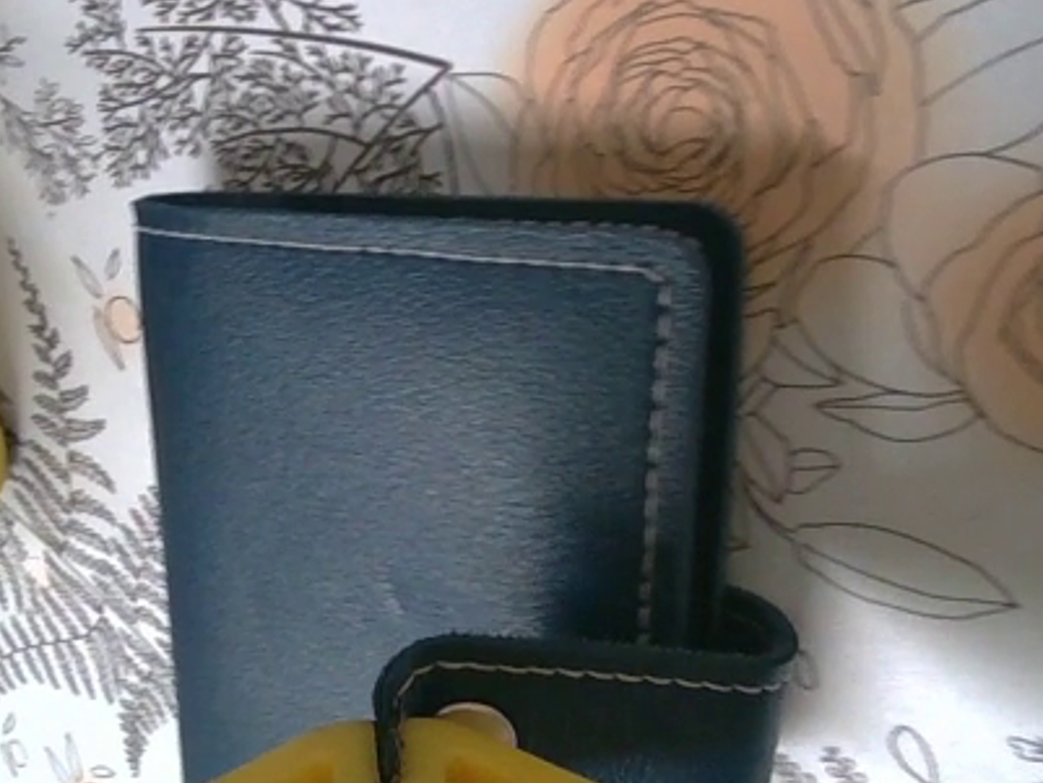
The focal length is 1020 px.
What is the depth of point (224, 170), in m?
0.14
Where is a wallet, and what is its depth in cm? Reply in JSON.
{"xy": [446, 414], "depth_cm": 10.6}
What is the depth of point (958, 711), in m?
0.10
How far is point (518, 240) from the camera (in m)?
0.10
